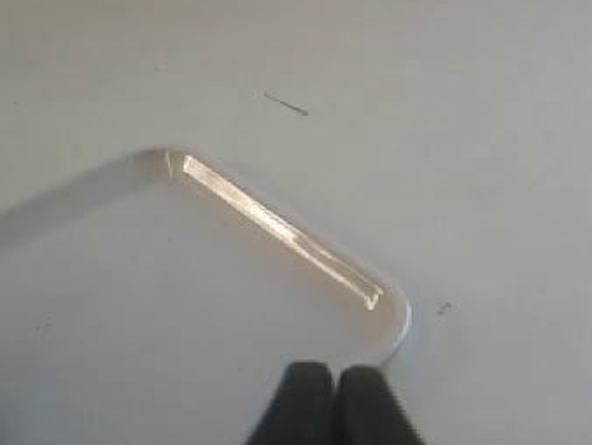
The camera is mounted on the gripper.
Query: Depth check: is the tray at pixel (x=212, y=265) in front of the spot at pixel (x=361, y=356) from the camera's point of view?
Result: no
